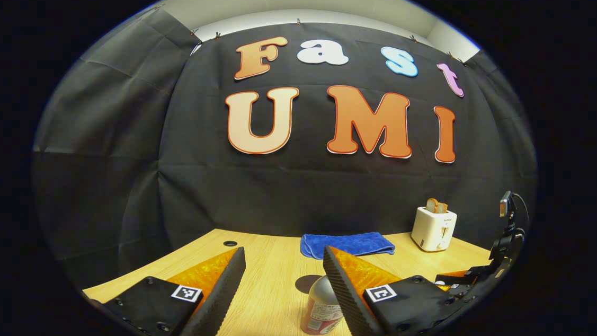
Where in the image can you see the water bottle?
(321, 307)

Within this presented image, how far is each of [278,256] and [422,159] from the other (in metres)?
0.69

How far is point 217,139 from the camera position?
0.60 metres

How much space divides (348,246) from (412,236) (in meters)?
0.33

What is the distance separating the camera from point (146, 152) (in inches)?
19.73

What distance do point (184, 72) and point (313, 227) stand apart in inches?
41.04

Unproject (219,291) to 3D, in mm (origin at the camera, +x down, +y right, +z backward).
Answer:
(79, -43, -64)

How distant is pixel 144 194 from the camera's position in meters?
0.47

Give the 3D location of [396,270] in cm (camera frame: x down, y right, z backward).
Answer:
(31.2, 28.6, -33.2)

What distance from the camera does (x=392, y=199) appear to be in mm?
605

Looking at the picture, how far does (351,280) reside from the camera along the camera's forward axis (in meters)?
0.08

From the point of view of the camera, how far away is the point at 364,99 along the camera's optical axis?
59.0 centimetres

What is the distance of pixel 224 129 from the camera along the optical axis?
60.1 cm

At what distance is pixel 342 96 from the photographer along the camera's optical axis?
585mm

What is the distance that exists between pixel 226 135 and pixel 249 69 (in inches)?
13.87

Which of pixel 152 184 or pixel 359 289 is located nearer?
pixel 359 289

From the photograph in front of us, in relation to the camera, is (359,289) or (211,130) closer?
(359,289)
